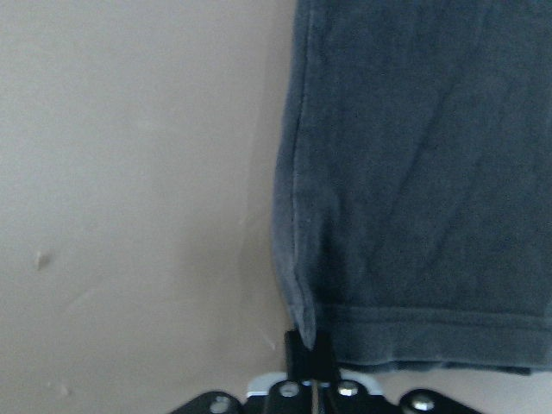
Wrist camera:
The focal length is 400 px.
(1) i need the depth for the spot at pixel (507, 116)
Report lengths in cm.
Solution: 19.1
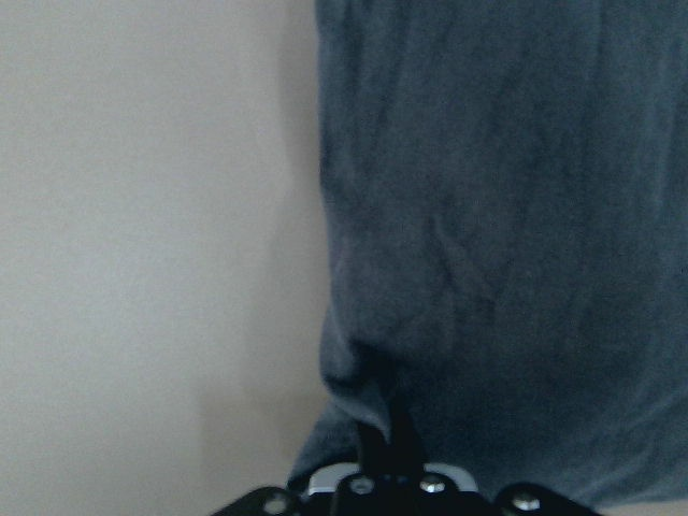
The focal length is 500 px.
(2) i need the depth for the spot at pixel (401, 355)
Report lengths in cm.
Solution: 16.1
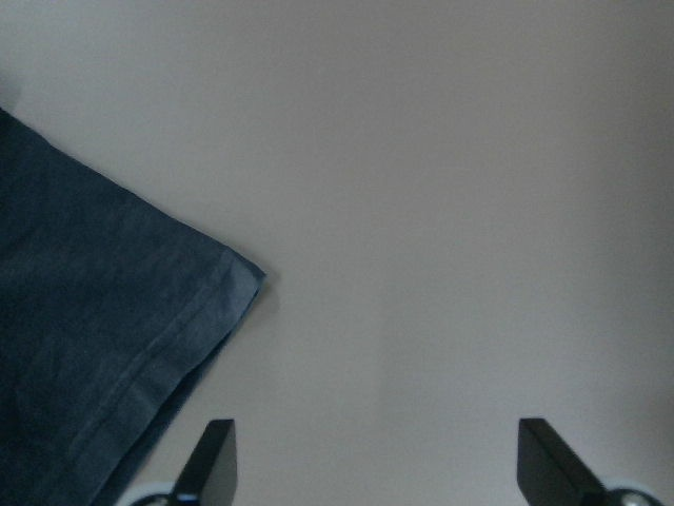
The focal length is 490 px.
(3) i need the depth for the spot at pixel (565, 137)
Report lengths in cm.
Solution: 28.6
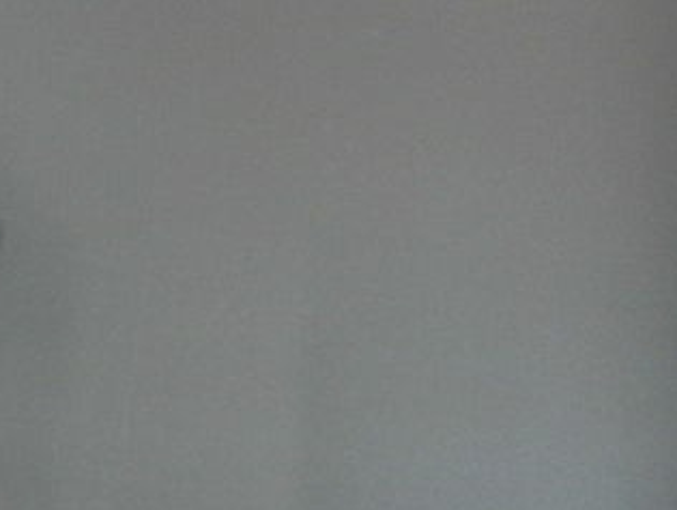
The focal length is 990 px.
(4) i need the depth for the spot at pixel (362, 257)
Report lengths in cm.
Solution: 27.2
